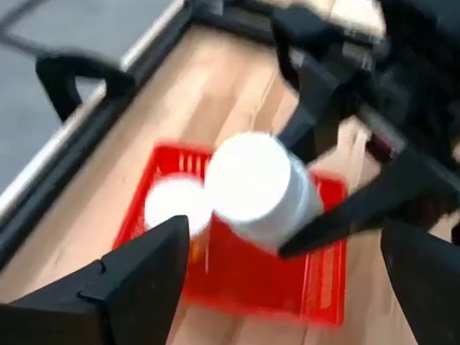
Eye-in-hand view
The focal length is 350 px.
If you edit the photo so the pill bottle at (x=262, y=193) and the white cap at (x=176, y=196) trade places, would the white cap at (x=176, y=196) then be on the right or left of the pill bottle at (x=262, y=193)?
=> Right
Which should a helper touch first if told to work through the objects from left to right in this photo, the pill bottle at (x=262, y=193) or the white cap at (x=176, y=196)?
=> The white cap
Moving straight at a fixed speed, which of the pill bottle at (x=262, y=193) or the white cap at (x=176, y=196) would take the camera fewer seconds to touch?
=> The pill bottle
